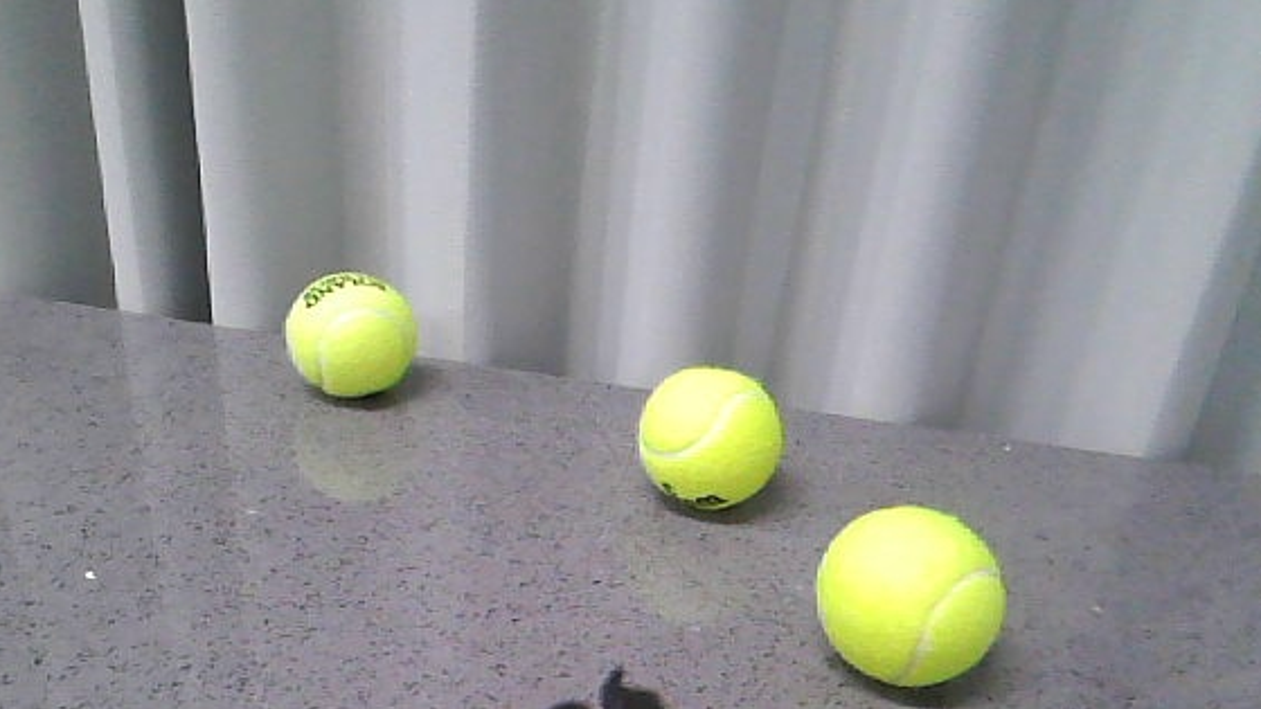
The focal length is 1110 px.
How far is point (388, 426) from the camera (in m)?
0.584
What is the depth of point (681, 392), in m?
0.509
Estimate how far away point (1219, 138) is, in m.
0.549
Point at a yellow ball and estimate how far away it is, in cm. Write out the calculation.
Position in the image: (910, 581)
Opposite edges: (818, 596), (1005, 596)
Apparent size = 1005 - 818 = 187 px
Physical size ≈ 6.5 cm
Depth = focal length * physical size / apparent size = 1110 * 6.5 / 187 = 38.6 cm
